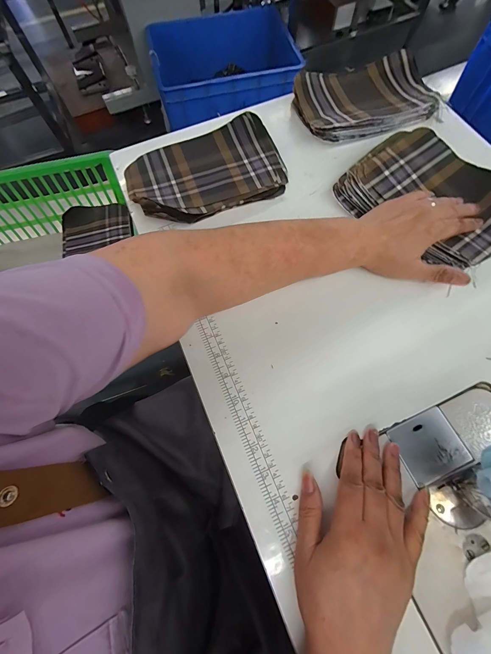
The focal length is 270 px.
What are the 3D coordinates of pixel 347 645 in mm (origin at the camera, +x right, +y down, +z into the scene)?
(71, 222, 191)

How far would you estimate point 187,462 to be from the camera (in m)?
0.340

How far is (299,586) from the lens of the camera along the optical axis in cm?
21.7

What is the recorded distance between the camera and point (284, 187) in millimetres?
394

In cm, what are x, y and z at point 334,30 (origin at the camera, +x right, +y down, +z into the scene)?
(59.5, -197.9, 182.9)

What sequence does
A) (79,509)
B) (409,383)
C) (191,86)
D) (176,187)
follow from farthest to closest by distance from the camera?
1. (191,86)
2. (176,187)
3. (409,383)
4. (79,509)

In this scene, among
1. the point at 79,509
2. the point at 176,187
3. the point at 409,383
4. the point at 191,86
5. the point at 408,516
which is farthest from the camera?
the point at 191,86

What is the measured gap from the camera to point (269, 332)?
12.57 inches

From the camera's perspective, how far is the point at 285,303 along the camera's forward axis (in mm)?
327

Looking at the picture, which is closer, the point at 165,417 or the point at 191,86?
the point at 165,417

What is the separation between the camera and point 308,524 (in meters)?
0.237

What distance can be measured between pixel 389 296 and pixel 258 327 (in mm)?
158

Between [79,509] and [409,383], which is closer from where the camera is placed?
[79,509]

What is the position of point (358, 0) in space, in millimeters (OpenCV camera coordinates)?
(709, -2052, 1720)

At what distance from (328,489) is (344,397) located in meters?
0.089

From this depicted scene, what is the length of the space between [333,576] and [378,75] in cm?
65.5

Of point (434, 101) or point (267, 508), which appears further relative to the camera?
point (434, 101)

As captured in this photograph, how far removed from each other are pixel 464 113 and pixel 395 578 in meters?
1.123

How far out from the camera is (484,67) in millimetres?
712

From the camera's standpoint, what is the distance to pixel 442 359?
304 millimetres

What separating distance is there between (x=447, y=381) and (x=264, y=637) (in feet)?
1.261

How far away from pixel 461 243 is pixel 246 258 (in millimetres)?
275

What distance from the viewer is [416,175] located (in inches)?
14.81
